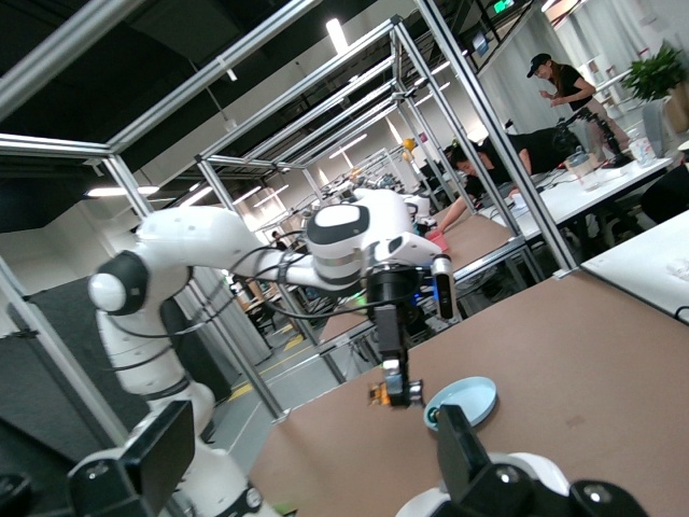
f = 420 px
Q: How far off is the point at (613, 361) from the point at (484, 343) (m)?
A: 0.40 meters
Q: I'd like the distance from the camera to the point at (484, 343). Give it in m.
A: 1.23 meters
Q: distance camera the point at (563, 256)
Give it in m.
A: 1.34 meters
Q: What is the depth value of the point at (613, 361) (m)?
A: 0.85 meters
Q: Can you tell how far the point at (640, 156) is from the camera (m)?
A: 1.93 meters
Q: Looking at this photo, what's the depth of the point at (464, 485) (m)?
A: 0.12 meters
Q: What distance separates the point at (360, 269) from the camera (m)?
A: 0.68 meters
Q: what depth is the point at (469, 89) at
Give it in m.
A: 1.29 meters
